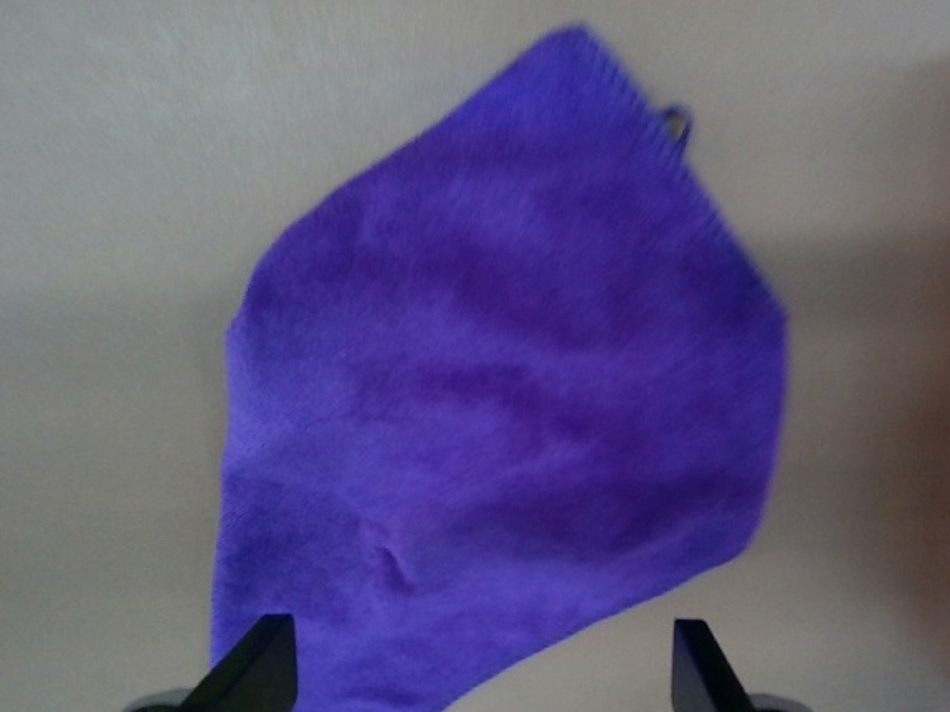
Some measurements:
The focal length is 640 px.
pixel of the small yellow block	Not found.
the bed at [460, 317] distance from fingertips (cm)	Not found.
